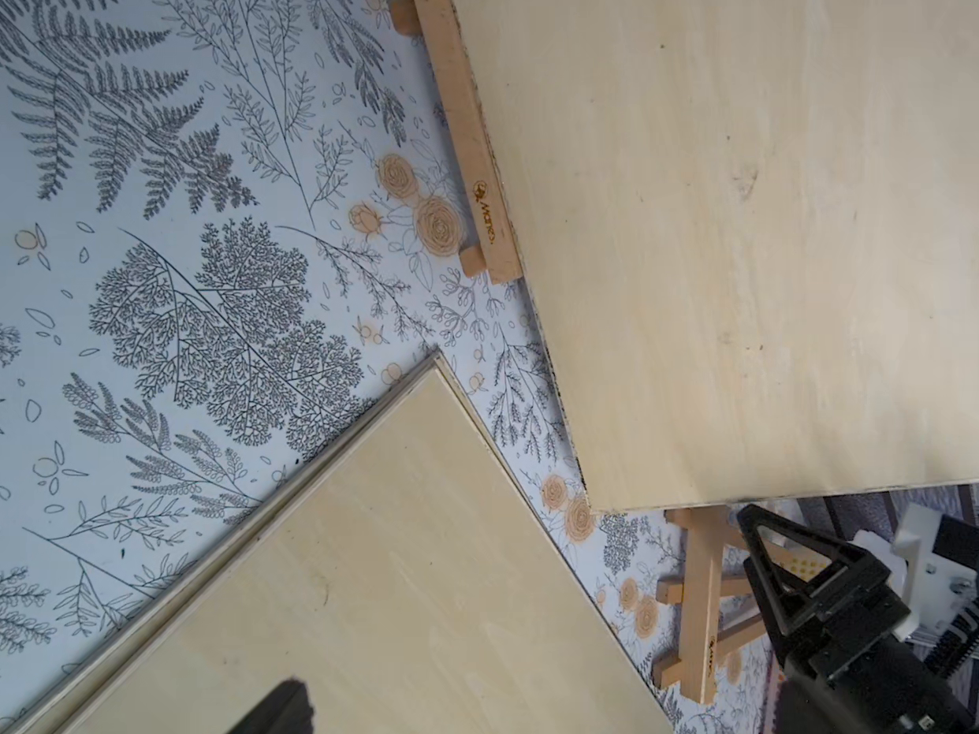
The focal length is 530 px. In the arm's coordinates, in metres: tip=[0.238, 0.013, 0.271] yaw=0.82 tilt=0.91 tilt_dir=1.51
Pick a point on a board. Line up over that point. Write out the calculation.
Board: at (779, 116)
Where the gripper would land: (191, 528)
Offset right in the image ≈ 0.221 m
Offset up in the image ≈ 0.205 m
Image right, in the arm's axes = (cos(yaw), sin(yaw)) = (cos(0.82), sin(0.82)) = (0.682, 0.731)
Image up, in the arm's axes = (-sin(yaw), cos(yaw)) = (-0.731, 0.682)
Move = offset right × image right + offset up × image up = 0.221 × (0.682, 0.731) + 0.205 × (-0.731, 0.682) = (0.001, 0.301) m
Target = tip + move = (0.238, 0.013) + (0.001, 0.301) = (0.239, 0.314) m
Length of the move = √(0.001² + 0.301²) = 0.301 m
Lined up before the move (within 0.02 m)? 0.301 ≥ 0.02, so no
